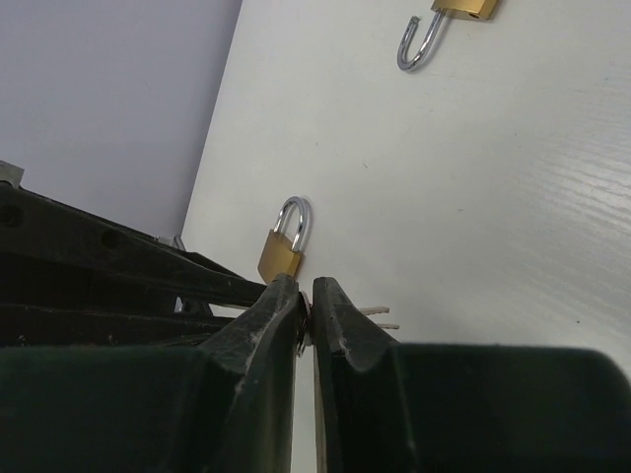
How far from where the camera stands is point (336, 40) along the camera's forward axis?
1.311 ft

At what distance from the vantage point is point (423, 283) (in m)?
0.26

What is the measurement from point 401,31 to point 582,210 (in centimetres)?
21.1

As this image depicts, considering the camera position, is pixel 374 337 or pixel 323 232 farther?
pixel 323 232

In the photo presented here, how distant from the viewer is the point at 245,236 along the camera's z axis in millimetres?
528

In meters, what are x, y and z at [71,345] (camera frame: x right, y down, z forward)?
(-0.085, 0.040, 0.136)

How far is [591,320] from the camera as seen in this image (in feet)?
0.58

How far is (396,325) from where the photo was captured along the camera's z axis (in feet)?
0.90

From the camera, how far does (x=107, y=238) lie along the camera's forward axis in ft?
0.49

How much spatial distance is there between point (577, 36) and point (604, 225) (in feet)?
0.33

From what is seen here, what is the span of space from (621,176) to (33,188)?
828 mm

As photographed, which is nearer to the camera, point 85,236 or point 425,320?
point 85,236

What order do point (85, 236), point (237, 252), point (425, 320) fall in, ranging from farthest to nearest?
point (237, 252)
point (425, 320)
point (85, 236)

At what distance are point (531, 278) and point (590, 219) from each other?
4.0 centimetres

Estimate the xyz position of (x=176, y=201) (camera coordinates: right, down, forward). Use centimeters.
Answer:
(-28.9, -6.8, 82.0)

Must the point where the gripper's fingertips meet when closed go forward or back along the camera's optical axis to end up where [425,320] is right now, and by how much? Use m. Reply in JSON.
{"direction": "forward", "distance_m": 0.104}

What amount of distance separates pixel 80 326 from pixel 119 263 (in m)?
0.03

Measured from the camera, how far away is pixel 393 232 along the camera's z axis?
290mm

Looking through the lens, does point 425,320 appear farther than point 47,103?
No

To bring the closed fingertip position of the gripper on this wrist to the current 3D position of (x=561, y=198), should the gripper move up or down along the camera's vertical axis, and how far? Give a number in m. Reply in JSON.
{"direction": "up", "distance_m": 0.036}

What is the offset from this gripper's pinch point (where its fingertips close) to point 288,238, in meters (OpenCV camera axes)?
(-0.024, -0.013, 0.274)

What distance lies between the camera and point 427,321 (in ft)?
0.83

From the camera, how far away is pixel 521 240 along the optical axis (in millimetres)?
208

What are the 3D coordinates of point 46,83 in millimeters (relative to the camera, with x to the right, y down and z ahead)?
(-444, -250, 638)

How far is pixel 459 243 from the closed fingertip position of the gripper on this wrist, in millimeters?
131

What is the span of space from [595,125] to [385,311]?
16.4cm

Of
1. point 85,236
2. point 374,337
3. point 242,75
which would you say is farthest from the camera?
point 242,75
